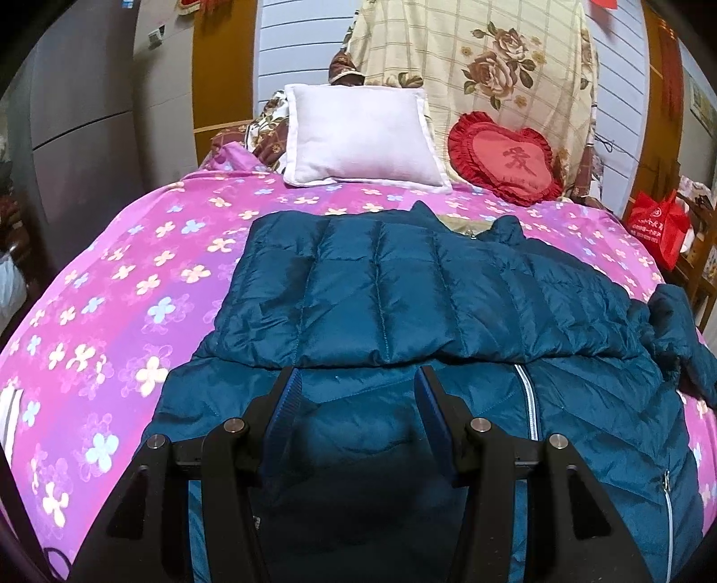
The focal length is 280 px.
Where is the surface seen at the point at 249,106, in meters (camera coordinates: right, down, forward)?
(-0.447, -0.797, 0.858)

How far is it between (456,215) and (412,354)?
0.391m

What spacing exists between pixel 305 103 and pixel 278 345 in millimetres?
699

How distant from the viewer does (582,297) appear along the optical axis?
24.3 centimetres

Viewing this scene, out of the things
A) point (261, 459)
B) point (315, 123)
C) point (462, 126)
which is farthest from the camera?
point (462, 126)

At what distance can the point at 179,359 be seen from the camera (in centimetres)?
20.3

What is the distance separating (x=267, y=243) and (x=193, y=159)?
4.126ft

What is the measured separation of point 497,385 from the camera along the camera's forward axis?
180mm

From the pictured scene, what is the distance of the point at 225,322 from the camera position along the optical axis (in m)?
0.189

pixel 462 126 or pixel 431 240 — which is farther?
pixel 462 126

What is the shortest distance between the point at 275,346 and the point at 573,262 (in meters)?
0.424

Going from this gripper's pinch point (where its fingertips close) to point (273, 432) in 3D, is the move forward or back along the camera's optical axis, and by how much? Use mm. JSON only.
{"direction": "back", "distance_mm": 54}

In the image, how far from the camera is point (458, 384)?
0.180 meters

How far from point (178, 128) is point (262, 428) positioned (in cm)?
149.9

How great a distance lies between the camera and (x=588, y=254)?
0.443 meters

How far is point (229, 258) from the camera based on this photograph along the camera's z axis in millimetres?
329

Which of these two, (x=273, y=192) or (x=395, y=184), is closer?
(x=273, y=192)

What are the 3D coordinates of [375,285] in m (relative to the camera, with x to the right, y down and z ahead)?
(0.014, -0.013, 0.232)

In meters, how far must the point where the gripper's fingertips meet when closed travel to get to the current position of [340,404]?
0.047

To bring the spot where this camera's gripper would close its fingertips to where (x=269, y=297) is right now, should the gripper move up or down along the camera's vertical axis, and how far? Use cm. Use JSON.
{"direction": "up", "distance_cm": 3.7}

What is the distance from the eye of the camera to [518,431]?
15.0cm

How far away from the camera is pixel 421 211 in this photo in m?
0.393

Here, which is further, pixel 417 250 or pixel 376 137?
pixel 376 137

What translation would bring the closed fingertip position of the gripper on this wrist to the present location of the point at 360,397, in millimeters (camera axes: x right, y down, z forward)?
(1, 27, 40)

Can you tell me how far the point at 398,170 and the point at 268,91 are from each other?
2.444ft

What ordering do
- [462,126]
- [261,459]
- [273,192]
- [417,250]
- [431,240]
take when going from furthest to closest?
1. [462,126]
2. [273,192]
3. [431,240]
4. [417,250]
5. [261,459]

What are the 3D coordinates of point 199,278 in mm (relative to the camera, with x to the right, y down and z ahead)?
(-194, -28, 295)
